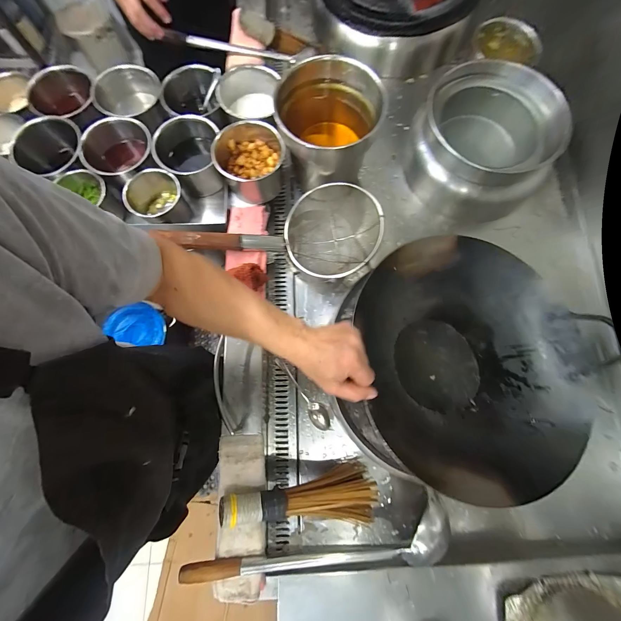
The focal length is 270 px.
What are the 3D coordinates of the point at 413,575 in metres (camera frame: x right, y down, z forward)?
(0.198, 0.512, 0.529)

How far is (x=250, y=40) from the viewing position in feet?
2.482

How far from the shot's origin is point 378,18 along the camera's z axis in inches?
30.60

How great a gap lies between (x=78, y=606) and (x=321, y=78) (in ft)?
2.912

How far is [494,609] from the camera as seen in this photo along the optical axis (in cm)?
52.0

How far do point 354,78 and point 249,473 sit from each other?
2.738 feet

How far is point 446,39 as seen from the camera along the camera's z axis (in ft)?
2.716

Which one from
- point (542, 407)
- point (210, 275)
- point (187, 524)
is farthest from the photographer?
point (187, 524)

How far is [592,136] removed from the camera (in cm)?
99.3

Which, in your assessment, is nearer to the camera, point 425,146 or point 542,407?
point 542,407

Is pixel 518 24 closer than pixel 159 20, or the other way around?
pixel 159 20

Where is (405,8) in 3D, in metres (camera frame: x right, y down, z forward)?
(0.270, -0.856, 0.777)

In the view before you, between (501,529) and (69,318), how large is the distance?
2.803ft

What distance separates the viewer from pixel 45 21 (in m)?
1.364

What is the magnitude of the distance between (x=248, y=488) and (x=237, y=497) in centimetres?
3.1

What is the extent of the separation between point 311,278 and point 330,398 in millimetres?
308

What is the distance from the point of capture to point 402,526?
59.5 centimetres

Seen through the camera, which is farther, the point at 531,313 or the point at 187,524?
the point at 187,524

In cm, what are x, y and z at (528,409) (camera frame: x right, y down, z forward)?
(40.5, 18.4, 50.9)

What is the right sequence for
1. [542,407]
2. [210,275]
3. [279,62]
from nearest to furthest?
[210,275] → [542,407] → [279,62]

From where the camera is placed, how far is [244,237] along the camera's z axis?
0.633 m

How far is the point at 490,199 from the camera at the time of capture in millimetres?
704

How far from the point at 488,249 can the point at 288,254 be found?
431 mm
